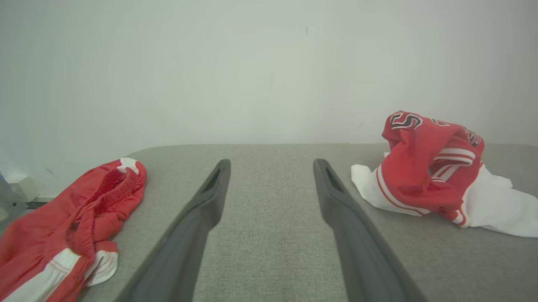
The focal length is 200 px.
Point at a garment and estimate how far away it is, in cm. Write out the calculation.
Location: (417, 165)
Opposite edges: (441, 214), (461, 126)
Size in pixels = √((461 - 441)² + (214 - 126)²) = 90 px
Real size ≈ 10.9 cm
Depth = focal length × real size / size in pixels = 200 × 10.9 / 90 = 24.2 cm
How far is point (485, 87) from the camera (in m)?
0.556
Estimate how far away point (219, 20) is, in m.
0.492
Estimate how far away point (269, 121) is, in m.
0.607
